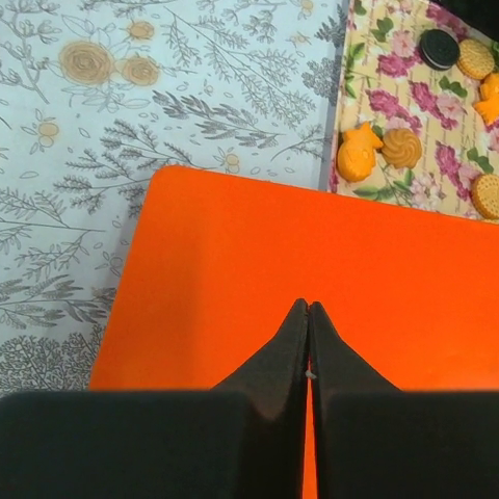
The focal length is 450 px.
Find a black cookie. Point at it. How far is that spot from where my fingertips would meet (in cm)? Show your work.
Where the fingertips would meet: at (310, 310), depth ≈ 14.9 cm
Black cookie: at (439, 47), depth ≈ 47.8 cm
Forward = object depth - fingertip depth = 47.8 - 14.9 = 32.9 cm
Right of the fingertips ≈ 13.3 cm
Down from the fingertips ≈ -24.2 cm
Straight-line distance = √(forward² + right² + down²) = √(32.9² + 13.3² + (-24.2)²) = 43.0 cm
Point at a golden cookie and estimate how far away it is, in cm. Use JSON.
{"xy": [491, 192], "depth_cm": 45.6}
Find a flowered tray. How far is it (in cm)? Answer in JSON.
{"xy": [398, 94], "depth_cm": 45.5}
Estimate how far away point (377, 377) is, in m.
0.086
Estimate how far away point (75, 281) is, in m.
0.316
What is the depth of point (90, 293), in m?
0.317
